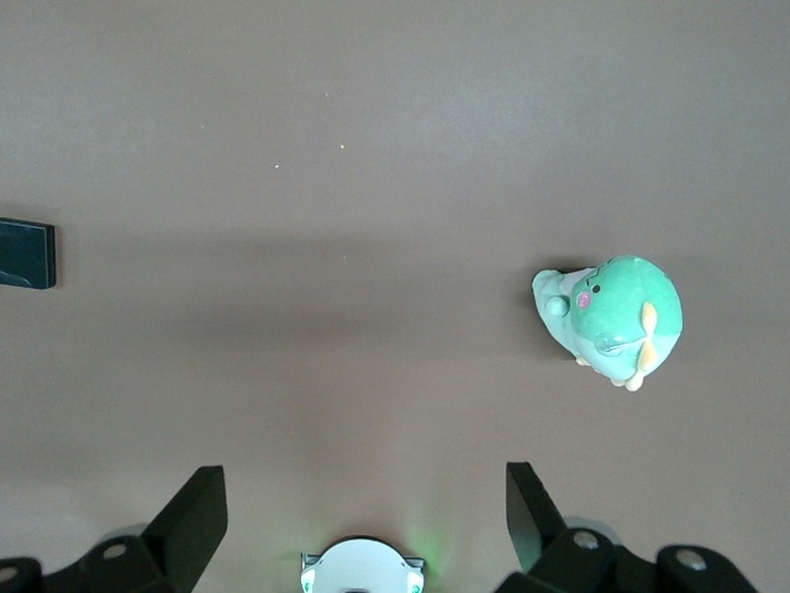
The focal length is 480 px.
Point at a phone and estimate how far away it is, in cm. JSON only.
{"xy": [25, 255], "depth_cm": 59.5}
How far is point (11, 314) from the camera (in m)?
0.634
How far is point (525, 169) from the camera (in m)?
0.578
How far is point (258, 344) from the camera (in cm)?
64.1
